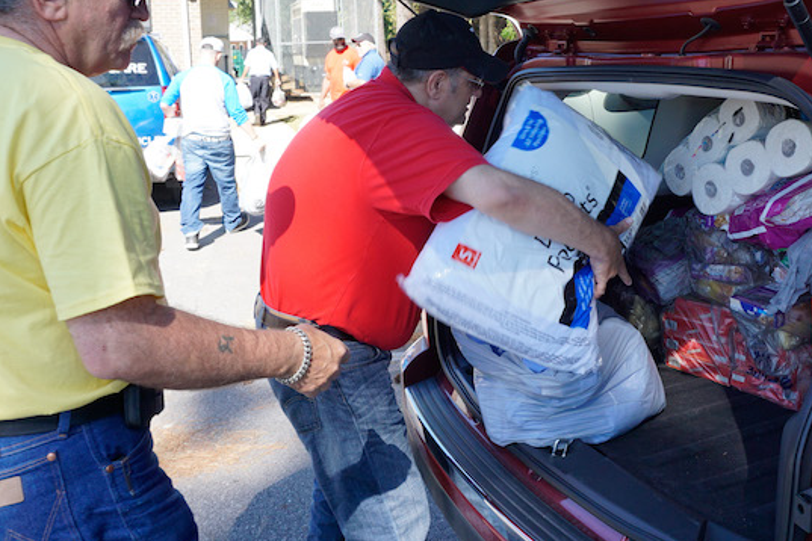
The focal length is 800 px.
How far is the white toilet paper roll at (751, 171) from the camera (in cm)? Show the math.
Edge pixels: (738, 144), (759, 193)
True span ≈ 17.3 cm
Apparent span = √((759 − 738)² + (193 − 144)²) = 53 px
Distance = focal length × true span ÷ apparent span = 800 × 17.3 ÷ 53 = 261.1 cm
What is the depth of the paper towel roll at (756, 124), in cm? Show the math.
Edge pixels: (717, 117), (785, 117)
True span ≈ 22.6 cm
Apparent span = 785 − 717 = 68 px
Distance = focal length × true span ÷ apparent span = 800 × 22.6 ÷ 68 = 265.9 cm
